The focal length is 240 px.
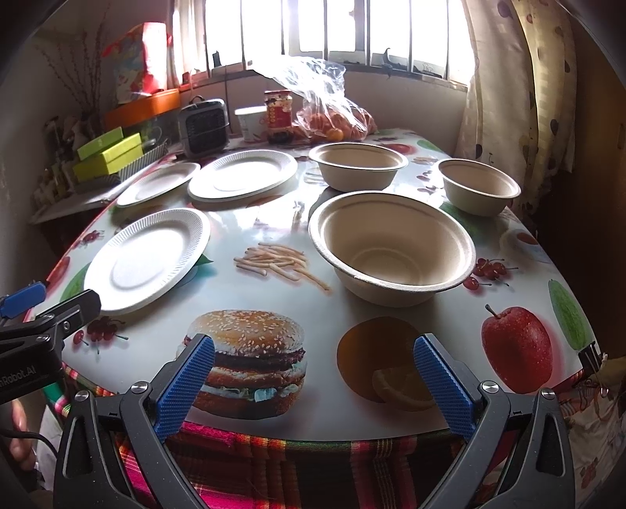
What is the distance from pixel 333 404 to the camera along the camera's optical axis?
0.415 ft

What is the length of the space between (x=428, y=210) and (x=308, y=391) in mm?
184

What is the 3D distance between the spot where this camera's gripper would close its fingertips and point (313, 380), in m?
0.04

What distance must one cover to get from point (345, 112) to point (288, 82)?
174mm

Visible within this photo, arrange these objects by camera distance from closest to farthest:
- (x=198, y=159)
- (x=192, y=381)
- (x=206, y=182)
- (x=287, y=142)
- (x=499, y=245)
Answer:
1. (x=192, y=381)
2. (x=499, y=245)
3. (x=206, y=182)
4. (x=198, y=159)
5. (x=287, y=142)

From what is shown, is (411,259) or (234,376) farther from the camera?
(411,259)

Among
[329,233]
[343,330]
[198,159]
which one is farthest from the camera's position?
[198,159]

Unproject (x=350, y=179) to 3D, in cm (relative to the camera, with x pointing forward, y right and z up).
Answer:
(26.9, 4.5, 10.2)

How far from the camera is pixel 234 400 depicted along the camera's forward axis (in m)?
0.13

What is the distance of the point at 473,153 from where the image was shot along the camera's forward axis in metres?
0.61

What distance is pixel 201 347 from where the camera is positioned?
9.4cm

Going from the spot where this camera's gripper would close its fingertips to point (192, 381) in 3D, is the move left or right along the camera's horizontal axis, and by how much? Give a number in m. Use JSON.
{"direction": "left", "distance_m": 0.050}

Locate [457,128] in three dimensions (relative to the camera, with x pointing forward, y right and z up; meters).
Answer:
(0.641, 0.517, 0.491)

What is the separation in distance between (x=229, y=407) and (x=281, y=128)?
1.806ft

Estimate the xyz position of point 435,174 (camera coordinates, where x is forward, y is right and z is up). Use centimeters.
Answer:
(37.5, 22.3, 16.8)

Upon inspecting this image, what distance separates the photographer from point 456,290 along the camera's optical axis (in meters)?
0.18

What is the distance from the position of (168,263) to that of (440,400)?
255 mm

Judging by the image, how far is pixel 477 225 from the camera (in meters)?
0.26

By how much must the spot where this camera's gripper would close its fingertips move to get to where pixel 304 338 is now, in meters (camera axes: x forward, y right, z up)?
(0.032, -0.006, -0.013)

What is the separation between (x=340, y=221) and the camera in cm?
20.7

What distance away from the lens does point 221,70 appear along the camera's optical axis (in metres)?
0.60

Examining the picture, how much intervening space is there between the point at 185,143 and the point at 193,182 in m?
0.21

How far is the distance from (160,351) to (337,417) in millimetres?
135

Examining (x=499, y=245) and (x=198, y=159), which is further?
(x=198, y=159)

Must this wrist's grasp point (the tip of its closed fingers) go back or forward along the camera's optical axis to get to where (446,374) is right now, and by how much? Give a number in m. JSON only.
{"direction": "back", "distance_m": 0.056}

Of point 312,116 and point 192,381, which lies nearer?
point 192,381

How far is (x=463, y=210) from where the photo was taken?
10.43 inches
